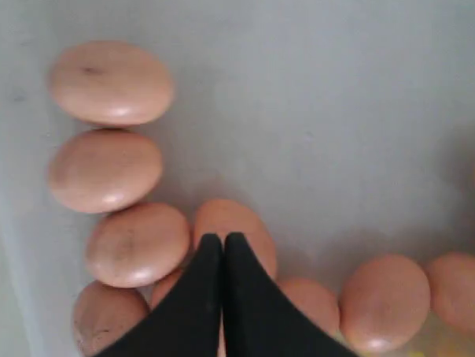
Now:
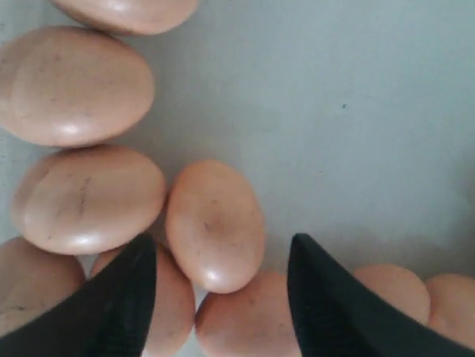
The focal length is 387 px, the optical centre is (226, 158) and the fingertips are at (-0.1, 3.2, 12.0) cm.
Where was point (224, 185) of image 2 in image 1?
[226, 215]
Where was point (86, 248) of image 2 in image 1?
[143, 280]
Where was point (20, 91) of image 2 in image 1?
[72, 180]
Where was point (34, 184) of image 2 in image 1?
[96, 241]
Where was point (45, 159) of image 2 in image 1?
[99, 222]
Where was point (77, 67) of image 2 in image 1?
[105, 156]
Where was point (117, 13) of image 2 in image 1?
[122, 116]
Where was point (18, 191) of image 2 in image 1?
[86, 248]
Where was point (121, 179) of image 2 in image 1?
[154, 225]
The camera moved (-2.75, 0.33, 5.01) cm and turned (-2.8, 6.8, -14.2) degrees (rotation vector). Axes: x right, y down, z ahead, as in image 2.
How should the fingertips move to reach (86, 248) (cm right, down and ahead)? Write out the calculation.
Same point in image 1: (143, 280)
Lens distortion: small, but there's too little parallax to triangulate reliably
Estimated depth ≈ 13.8 cm
Right of the camera = (x - centre x) * depth / focal length = (86 - 226) * 13.8 / 387 = -5.0 cm
Down from the camera = (y - centre y) * depth / focal length = (248 - 158) * 13.8 / 387 = 3.2 cm
From the fingertips = (right, down, depth) - fingertips = (-5.0, 3.2, 13.8) - (-0.1, 3.2, 12.0) = (-4.9, 0.0, 1.8) cm
If I closed now, would that point be between the fingertips? no
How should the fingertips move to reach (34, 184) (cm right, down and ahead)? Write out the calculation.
Same point in image 1: (96, 241)
Lens distortion: small
Without the rotation = (96, 241) rotated by (2.8, -6.8, 14.2) degrees = (29, 184)
Parallax in x = 29 - 34 = -5 px, too small to triangulate
Estimated depth ≈ 13.8 cm
Right of the camera = (x - centre x) * depth / focal length = (34 - 226) * 13.8 / 387 = -6.8 cm
Down from the camera = (y - centre y) * depth / focal length = (184 - 158) * 13.8 / 387 = 0.9 cm
From the fingertips = (right, down, depth) - fingertips = (-6.8, 0.9, 13.8) - (-0.1, 3.2, 12.0) = (-6.7, -2.3, 1.8) cm
If I closed now, would that point be between the fingertips? no
